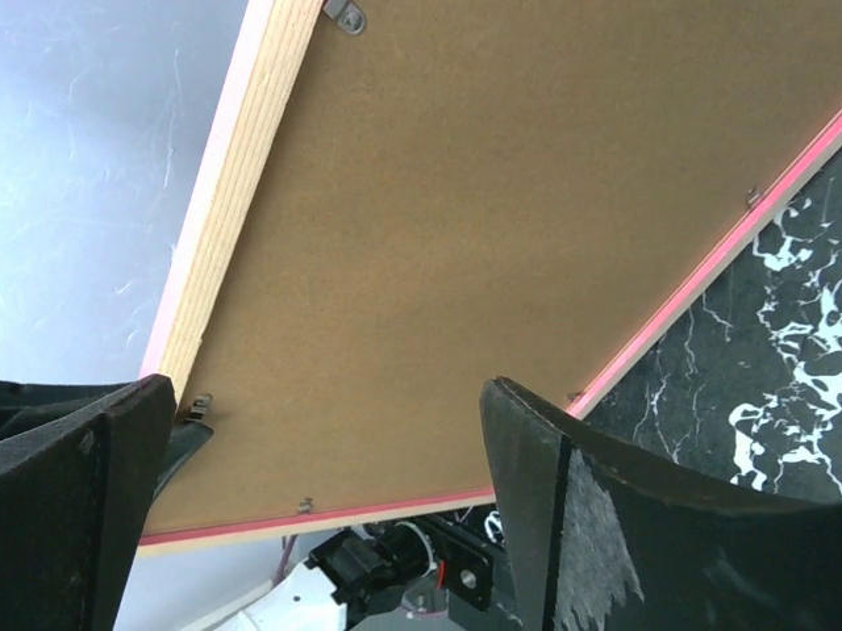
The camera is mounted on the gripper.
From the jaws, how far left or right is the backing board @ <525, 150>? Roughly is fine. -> Right: 8 centimetres.
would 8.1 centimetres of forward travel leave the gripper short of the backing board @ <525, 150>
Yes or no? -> Yes.
